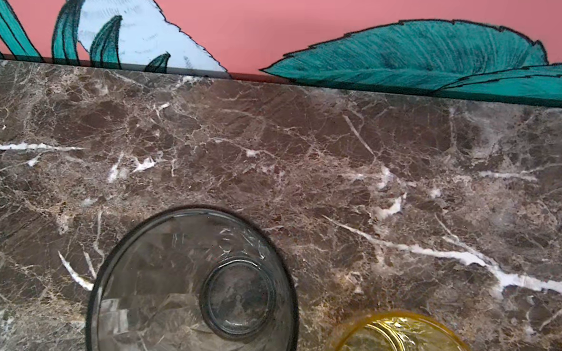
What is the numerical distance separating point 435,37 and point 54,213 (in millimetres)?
347

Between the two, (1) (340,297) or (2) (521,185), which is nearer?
(1) (340,297)

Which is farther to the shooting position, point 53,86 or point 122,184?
point 53,86

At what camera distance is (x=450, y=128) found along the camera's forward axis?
29.1 cm

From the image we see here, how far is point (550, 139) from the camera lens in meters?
0.287

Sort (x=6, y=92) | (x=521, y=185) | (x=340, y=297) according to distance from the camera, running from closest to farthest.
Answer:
(x=340, y=297) → (x=521, y=185) → (x=6, y=92)

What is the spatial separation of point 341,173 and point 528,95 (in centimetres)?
19.3

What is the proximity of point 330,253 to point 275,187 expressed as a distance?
0.069m

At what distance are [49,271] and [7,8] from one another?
214mm

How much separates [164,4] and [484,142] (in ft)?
0.945

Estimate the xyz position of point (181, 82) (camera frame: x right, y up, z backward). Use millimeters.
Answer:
(-95, 81, -306)

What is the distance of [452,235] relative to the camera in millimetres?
266

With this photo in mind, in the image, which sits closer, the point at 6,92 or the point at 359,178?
the point at 359,178

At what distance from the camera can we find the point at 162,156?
287mm

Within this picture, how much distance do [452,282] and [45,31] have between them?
410 mm

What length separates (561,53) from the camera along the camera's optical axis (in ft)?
0.861

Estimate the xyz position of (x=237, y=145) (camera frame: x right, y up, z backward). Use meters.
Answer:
(-0.040, 0.024, -0.289)

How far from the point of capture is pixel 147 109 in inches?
11.77

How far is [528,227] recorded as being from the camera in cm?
26.7

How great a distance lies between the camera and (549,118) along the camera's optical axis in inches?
11.52

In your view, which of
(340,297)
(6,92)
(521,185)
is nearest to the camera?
(340,297)

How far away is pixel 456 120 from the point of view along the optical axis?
293 mm

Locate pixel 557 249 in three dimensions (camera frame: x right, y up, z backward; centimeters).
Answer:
(22.1, -5.6, -26.3)
